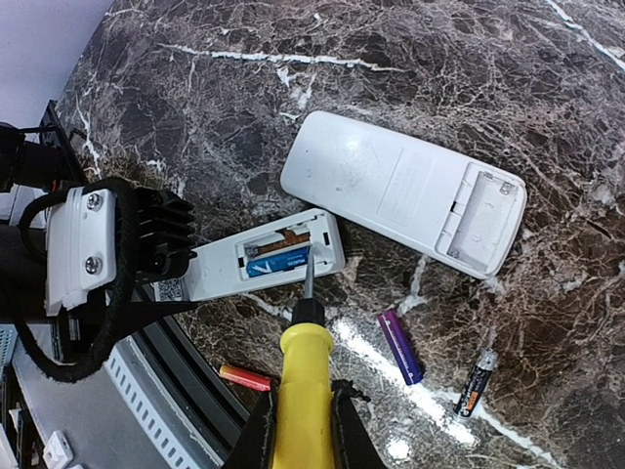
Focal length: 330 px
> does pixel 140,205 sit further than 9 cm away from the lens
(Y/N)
Y
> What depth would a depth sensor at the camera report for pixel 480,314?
15.3 cm
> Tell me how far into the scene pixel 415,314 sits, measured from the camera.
17.0 cm
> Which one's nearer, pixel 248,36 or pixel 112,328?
pixel 112,328
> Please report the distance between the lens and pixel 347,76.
20.1 cm
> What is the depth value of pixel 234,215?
23.0 cm
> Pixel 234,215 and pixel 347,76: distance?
12.1 cm
